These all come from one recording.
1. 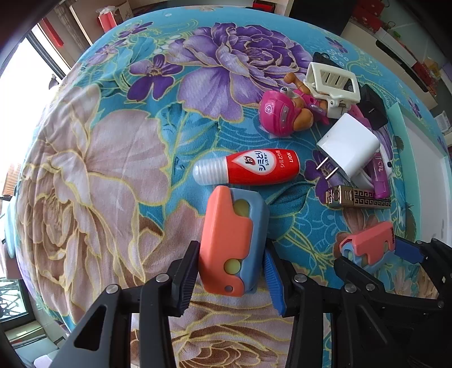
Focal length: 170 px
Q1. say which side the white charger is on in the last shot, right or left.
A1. Right

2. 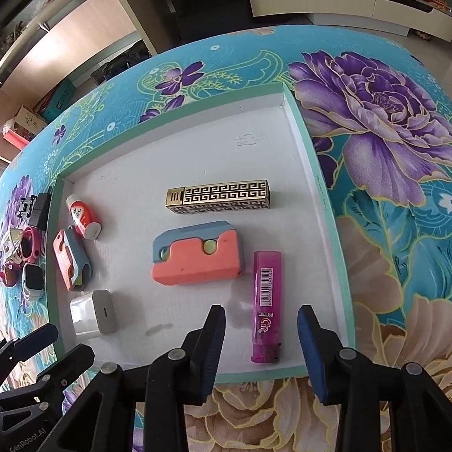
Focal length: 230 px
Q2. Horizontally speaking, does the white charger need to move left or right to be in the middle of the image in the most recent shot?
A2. Right

